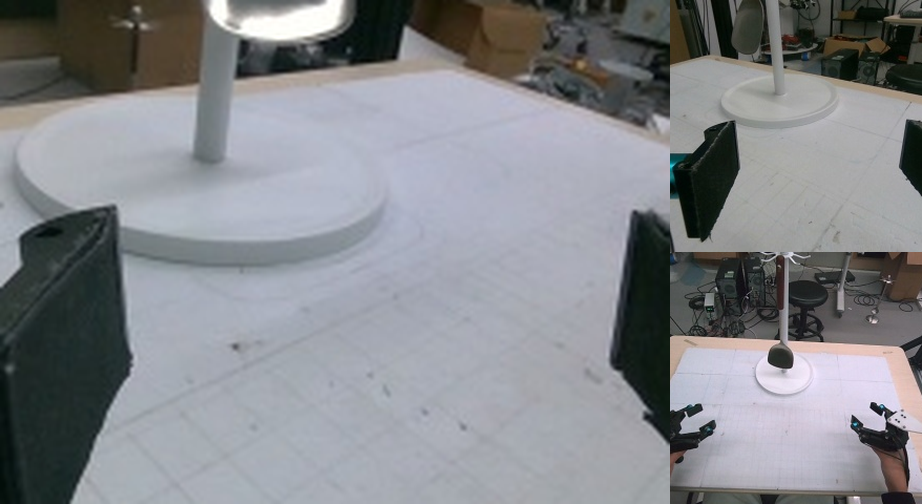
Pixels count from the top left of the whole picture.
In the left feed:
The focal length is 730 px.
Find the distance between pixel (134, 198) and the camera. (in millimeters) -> 355 mm.
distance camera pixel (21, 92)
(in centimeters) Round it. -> 234 cm.
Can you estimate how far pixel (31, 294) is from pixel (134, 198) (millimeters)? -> 289 mm.
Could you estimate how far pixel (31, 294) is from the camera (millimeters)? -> 76 mm.
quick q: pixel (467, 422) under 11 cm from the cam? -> No.
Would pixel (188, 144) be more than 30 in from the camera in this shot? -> No.
